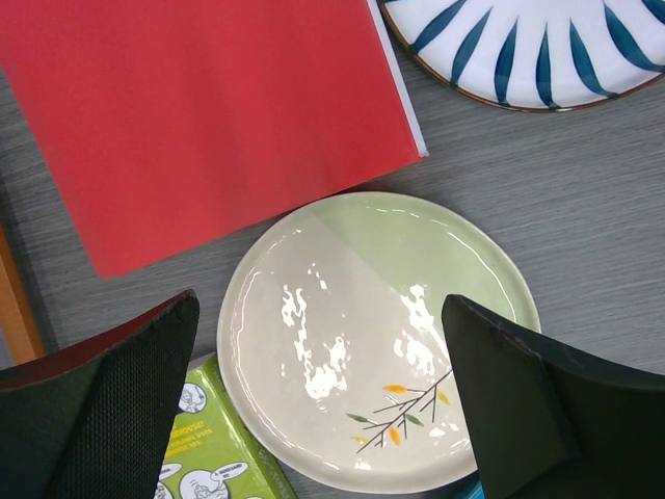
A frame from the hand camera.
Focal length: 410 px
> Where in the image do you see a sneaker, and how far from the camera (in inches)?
I don't see any sneaker in this image.
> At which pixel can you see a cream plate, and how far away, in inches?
(353, 270), 10.4 inches
